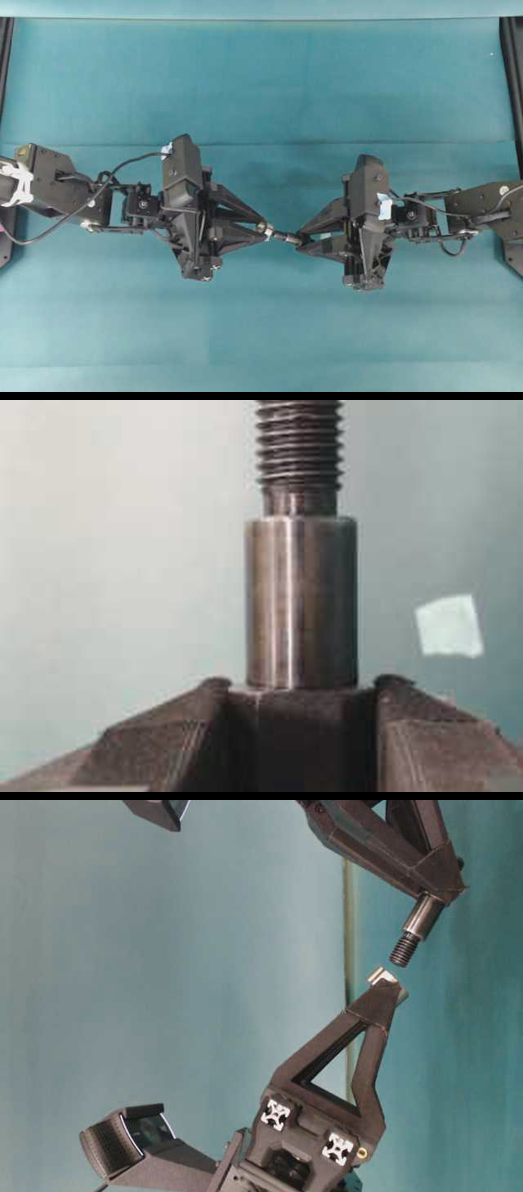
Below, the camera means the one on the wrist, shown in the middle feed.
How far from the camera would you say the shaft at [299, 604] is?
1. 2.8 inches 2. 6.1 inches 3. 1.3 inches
2. 6.1 inches
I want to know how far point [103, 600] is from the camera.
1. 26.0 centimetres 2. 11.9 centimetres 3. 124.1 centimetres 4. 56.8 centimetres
1. 26.0 centimetres
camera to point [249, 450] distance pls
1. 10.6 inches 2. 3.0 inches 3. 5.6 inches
1. 10.6 inches
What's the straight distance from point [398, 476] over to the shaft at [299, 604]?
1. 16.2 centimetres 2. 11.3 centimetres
2. 11.3 centimetres
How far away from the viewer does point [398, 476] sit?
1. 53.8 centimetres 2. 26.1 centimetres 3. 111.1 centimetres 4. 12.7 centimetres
2. 26.1 centimetres
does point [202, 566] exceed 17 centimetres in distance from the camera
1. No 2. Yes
2. Yes
